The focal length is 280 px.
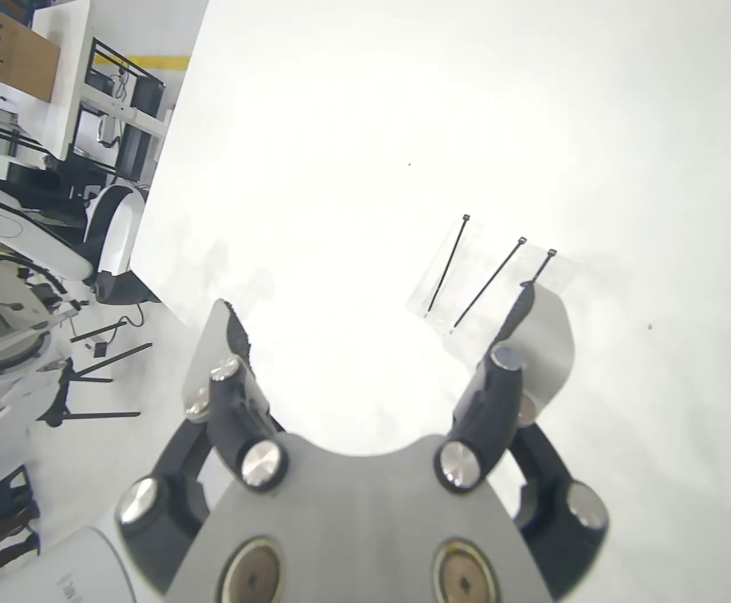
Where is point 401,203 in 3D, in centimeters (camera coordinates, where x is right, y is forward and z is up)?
(3.5, 28.1, 9.3)

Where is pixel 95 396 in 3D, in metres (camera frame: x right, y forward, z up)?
(-2.569, 2.348, -1.008)

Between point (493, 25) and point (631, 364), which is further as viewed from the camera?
point (493, 25)

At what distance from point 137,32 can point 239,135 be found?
9.348 ft

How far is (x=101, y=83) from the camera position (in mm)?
1871

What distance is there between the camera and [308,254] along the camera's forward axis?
0.338 metres

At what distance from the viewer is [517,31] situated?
0.234 meters

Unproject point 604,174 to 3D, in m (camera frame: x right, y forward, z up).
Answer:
(0.184, 0.202, 0.090)

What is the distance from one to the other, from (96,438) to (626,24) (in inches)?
148.58

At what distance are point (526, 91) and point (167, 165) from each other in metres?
0.626

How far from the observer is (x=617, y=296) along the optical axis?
0.639ft

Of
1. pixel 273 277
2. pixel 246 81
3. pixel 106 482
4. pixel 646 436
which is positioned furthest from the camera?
pixel 106 482

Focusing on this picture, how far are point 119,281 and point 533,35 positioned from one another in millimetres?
2041

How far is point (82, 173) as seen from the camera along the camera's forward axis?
200.4cm

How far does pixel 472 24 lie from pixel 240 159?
13.83 inches

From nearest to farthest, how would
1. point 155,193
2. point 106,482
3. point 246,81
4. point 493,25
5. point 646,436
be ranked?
1. point 646,436
2. point 493,25
3. point 246,81
4. point 155,193
5. point 106,482

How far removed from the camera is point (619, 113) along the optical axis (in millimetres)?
199

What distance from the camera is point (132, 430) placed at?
2018mm

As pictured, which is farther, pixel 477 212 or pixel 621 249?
pixel 477 212

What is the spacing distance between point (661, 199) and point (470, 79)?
0.191 meters

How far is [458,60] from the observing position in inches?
10.15

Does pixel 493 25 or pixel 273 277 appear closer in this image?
pixel 493 25

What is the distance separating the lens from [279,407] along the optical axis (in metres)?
0.343
